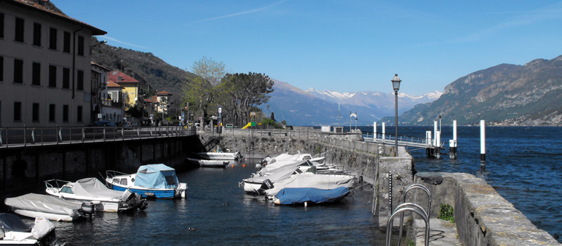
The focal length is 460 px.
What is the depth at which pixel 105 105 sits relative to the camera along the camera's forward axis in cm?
7594

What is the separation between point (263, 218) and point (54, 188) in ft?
43.6

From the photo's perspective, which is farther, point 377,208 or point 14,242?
point 377,208

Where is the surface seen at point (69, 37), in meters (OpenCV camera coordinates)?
(-18.89, -7.61, 41.38)

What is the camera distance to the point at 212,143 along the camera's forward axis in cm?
6888

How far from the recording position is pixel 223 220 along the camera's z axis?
85.4 ft

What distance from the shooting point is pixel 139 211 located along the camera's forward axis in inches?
1086

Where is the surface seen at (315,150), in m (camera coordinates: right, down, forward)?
(4.51, 3.51, 60.16)

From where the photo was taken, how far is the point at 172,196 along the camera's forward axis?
107 feet

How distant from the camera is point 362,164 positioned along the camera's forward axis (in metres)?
39.8

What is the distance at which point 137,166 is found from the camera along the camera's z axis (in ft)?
148

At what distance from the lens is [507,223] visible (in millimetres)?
7117

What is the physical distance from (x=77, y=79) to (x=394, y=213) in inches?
1612

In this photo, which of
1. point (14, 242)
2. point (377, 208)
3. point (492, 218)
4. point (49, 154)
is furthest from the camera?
point (49, 154)

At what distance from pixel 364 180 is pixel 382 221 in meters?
17.9

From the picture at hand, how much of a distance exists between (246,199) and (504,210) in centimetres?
2641

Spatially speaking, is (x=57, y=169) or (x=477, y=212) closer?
(x=477, y=212)

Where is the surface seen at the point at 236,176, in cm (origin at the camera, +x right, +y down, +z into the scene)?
(-462, 550, 4806)

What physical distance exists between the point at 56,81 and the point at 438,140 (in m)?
48.9

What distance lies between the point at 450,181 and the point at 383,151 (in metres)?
18.6

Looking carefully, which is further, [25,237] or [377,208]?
[377,208]

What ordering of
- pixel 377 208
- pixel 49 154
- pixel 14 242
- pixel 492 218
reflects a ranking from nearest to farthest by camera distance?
pixel 492 218 < pixel 14 242 < pixel 377 208 < pixel 49 154

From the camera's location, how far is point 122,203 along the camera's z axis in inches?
1057
